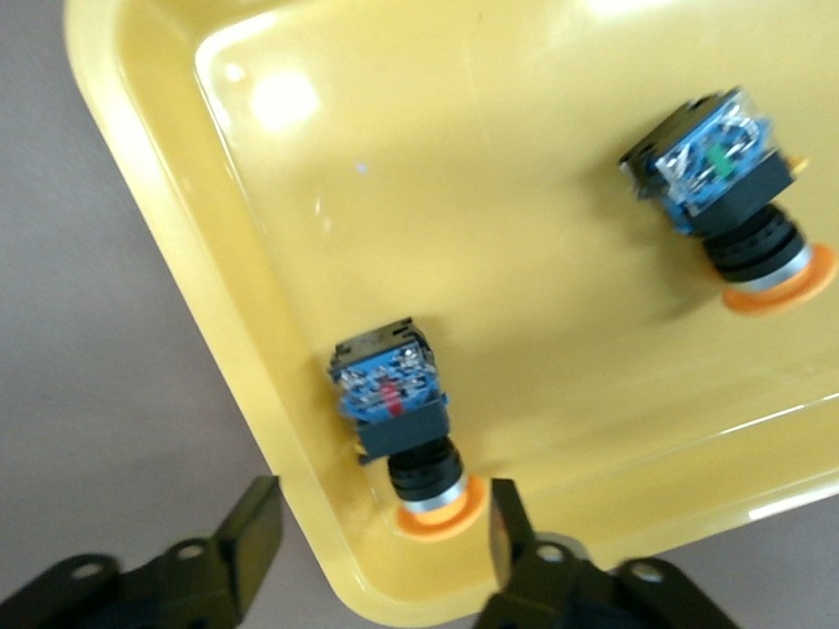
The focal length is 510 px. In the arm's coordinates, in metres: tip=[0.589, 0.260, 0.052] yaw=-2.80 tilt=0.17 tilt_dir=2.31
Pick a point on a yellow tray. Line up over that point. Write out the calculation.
Yellow tray: at (345, 167)
Going straight down, the gripper lands at: (388, 461)
Error right in the picture ≈ -0.013 m
Error up in the picture ≈ 0.104 m
Picture right, in the arm's axes = (cos(yaw), sin(yaw)) = (cos(-2.80), sin(-2.80)) = (-0.942, -0.335)
Picture up, in the arm's axes = (-sin(yaw), cos(yaw)) = (0.335, -0.942)
Move = error right × picture right + error up × picture up = -0.013 × (-0.942, -0.335) + 0.104 × (0.335, -0.942) = (0.047, -0.094) m
Goal = tip + move = (0.589, 0.260) + (0.047, -0.094) = (0.636, 0.166) m
Length of the move = √(0.047² + (-0.094)²) = 0.105 m
Lined up to begin with (within 0.02 m)? 0.105 ≥ 0.02, so no
